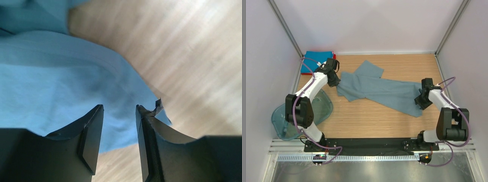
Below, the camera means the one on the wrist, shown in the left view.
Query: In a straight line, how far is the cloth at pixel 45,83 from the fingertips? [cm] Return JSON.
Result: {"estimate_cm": 8.6}
